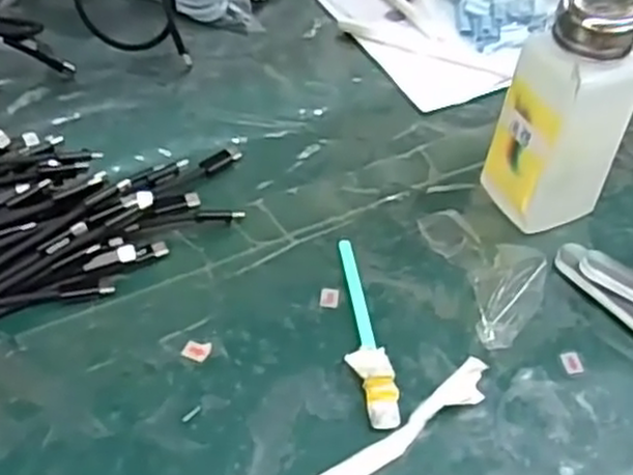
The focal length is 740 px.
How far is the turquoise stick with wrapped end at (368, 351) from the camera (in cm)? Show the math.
Endpoints: (337, 244), (398, 426)
Actual size ≈ 9.7 cm
Size in pixels = sqrt((398 - 337)^2 + (426 - 244)^2) = 192 px
Depth = focal length * actual size / size in pixels = 740 * 9.7 / 192 = 37.4 cm
